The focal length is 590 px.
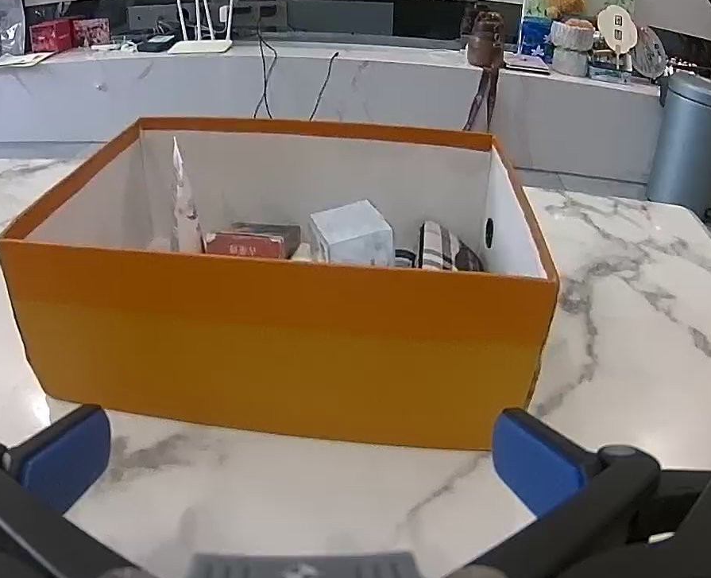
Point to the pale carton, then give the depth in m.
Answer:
(354,231), 0.385 m

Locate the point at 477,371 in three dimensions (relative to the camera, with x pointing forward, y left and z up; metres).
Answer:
(0.299, -0.062, -0.042)

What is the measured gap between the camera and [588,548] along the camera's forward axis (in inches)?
2.74

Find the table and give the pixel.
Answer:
[655, 283]

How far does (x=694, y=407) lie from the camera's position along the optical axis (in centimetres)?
36.4

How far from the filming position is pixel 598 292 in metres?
0.482

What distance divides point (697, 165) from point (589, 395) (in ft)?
4.847

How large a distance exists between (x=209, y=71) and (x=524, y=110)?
98.4 centimetres

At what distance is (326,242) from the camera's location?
0.384 metres

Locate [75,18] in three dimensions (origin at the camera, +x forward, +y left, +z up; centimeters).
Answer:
(190.1, 104.1, 102.0)

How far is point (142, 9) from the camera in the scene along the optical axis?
186.4 cm

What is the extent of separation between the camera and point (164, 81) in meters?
1.765

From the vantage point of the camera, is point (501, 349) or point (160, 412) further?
point (160, 412)

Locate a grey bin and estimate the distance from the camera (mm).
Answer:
[695, 140], 1478 mm

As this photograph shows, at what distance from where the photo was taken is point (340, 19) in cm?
186.5

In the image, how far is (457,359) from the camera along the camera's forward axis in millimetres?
295

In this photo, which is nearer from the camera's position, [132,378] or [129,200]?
[132,378]

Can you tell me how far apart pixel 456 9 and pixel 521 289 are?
1.818 meters

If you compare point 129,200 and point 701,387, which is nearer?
point 701,387

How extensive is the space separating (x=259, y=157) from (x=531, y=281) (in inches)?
10.80
